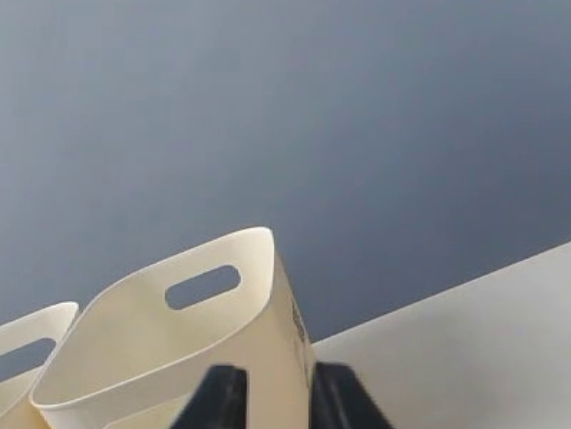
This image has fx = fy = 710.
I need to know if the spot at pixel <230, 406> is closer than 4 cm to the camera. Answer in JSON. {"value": false}
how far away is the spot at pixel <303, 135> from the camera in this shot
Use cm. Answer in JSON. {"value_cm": 97.8}
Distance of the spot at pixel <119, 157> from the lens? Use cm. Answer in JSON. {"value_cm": 97.0}
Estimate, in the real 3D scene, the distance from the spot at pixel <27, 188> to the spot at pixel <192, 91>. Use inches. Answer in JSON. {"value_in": 10.4}
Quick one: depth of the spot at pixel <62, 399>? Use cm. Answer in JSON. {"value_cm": 50.8}
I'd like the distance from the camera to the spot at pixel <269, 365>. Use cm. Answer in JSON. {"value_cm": 45.0}
